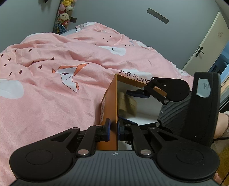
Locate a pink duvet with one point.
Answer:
(50, 88)

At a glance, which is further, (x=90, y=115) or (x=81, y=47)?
(x=81, y=47)

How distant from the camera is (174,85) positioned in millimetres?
159

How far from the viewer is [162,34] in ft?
5.07

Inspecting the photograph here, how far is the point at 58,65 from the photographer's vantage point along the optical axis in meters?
0.27

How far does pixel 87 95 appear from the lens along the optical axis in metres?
0.26

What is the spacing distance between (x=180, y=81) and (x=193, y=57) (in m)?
2.13

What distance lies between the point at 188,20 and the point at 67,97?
89.10 inches

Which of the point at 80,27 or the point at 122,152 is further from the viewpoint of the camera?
the point at 80,27

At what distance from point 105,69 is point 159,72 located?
252 millimetres

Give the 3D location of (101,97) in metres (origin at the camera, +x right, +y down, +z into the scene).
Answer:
(-0.036, 0.004, 0.286)

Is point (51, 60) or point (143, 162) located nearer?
point (143, 162)

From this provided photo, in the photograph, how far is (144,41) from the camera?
1.68 meters

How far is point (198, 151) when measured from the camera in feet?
0.15

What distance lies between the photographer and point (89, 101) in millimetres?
256

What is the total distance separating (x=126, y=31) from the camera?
1.59 metres

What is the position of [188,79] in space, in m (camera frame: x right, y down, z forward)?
(0.759, -0.159, 0.901)

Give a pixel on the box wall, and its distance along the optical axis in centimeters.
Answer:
[114, 100], 17.4 centimeters

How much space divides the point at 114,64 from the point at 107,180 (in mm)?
403
